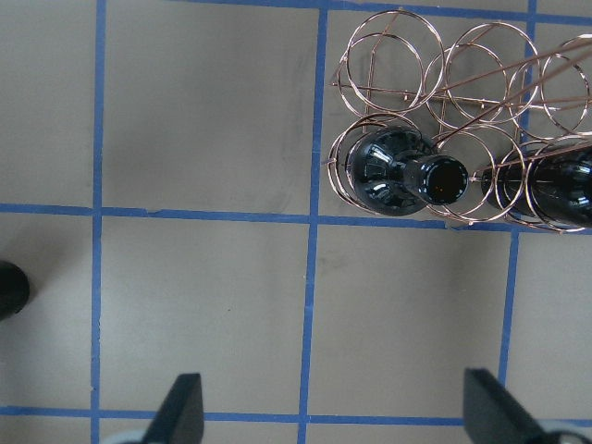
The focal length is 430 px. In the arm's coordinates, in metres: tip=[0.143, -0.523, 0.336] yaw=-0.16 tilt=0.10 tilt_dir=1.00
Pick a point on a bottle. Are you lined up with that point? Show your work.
Bottle: at (398, 173)
Spot straight below the gripper: (298, 265)
Gap right in the picture ≈ 0.065 m
Gap up in the picture ≈ 0.086 m
Picture right, in the arm's axes = (cos(yaw), sin(yaw)) = (cos(-0.16), sin(-0.16)) = (0.987, -0.159)
Picture up, in the arm's axes = (-sin(yaw), cos(yaw)) = (0.159, 0.987)
Move = gap right * picture right + gap up * picture up = 0.065 * (0.987, -0.159) + 0.086 * (0.159, 0.987) = (0.078, 0.075) m
New position = tip + move = (0.143, -0.523) + (0.078, 0.075) = (0.221, -0.448) m
Length of the move = sqrt(0.078^2 + 0.075^2) = 0.108 m
Lined up (within 0.02 m)? 0.108 >= 0.02, so no
